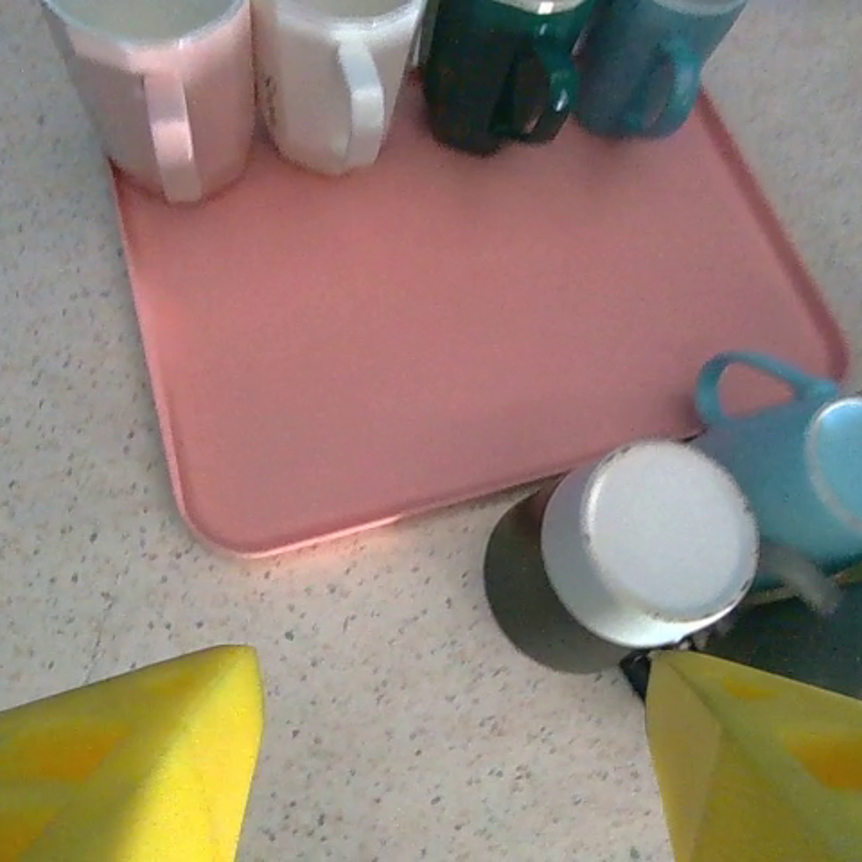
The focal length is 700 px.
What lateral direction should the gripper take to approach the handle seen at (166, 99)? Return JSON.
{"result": "left"}
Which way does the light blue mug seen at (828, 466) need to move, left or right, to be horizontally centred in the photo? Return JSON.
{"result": "left"}
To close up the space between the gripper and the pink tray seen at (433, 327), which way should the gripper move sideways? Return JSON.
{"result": "left"}
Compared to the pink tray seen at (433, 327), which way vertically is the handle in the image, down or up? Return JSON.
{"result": "up"}
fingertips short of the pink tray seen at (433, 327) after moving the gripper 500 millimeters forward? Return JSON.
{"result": false}
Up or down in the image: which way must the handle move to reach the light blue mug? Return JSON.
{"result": "down"}
